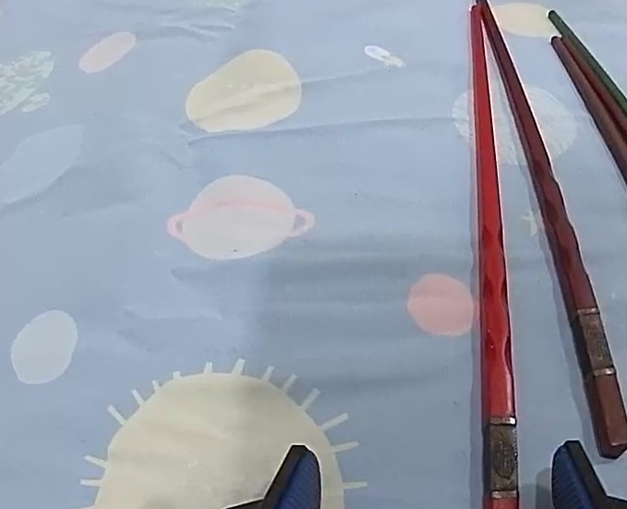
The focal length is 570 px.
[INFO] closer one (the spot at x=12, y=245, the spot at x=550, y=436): The spot at x=550, y=436.
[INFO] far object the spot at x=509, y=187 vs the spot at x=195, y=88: The spot at x=195, y=88.
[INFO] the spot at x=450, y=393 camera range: 136 millimeters.
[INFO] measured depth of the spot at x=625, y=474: 116 millimeters.
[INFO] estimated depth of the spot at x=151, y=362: 150 millimeters.
